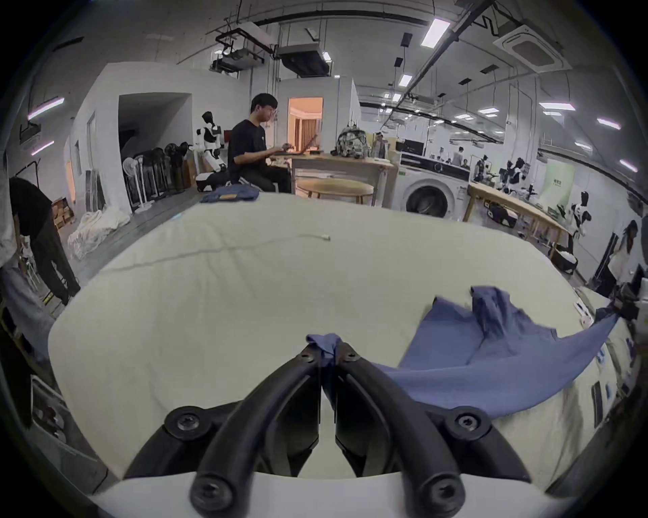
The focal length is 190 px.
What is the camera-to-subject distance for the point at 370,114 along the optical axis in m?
6.04

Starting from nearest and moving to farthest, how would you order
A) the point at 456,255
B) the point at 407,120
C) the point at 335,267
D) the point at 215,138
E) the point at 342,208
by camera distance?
the point at 335,267 → the point at 456,255 → the point at 342,208 → the point at 215,138 → the point at 407,120

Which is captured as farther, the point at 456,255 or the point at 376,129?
the point at 376,129

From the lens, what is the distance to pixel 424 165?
3.766 feet

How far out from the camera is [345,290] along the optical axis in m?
0.40

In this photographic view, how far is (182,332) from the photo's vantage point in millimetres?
262

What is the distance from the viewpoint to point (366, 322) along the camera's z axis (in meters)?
0.33

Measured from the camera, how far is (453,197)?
1219mm

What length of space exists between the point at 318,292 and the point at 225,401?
26.0 centimetres

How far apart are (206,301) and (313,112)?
21.790 ft

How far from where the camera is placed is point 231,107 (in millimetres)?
3829

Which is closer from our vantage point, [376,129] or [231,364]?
[231,364]

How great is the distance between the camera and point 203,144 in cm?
256.0

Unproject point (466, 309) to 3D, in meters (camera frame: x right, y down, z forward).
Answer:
(0.317, 0.112, 0.345)

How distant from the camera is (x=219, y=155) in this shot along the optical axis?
9.827 feet

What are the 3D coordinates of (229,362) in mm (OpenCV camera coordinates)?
(-142, 155, 240)

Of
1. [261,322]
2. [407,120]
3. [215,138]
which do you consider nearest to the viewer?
[261,322]

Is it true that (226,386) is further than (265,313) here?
No

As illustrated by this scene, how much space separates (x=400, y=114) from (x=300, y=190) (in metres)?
7.13

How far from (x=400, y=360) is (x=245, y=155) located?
5.219 ft

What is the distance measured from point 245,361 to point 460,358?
365mm

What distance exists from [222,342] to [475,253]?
80.3 centimetres

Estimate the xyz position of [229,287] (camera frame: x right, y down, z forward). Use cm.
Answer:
(-19.6, 5.9, 36.5)
